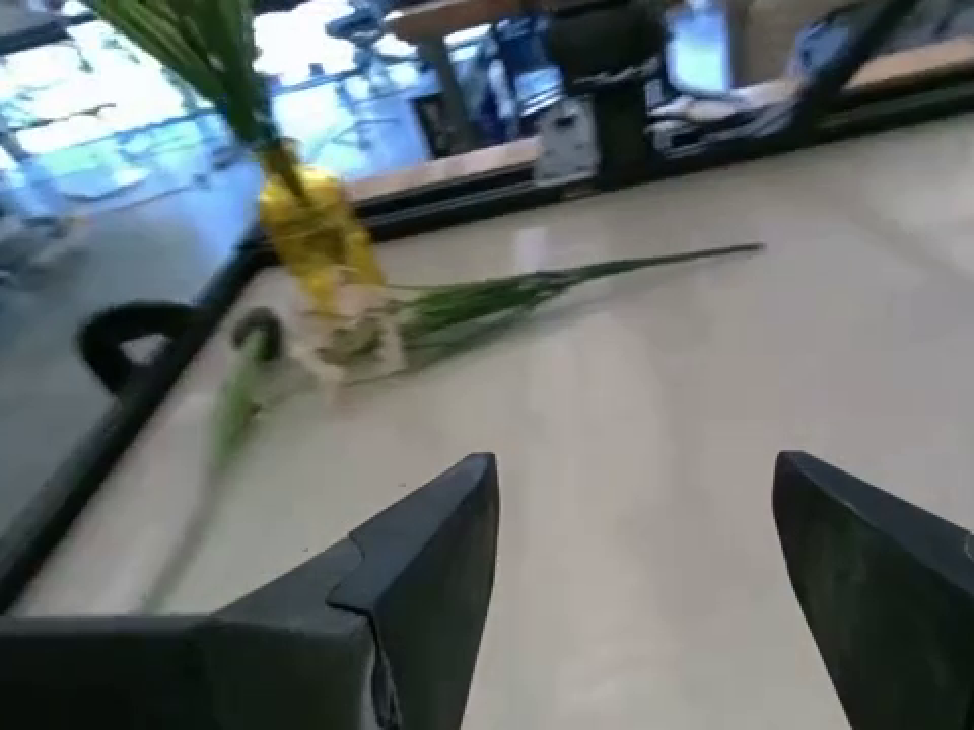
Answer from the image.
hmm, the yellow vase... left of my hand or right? Left
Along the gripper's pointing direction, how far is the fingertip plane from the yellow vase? Approx. 38.1 cm
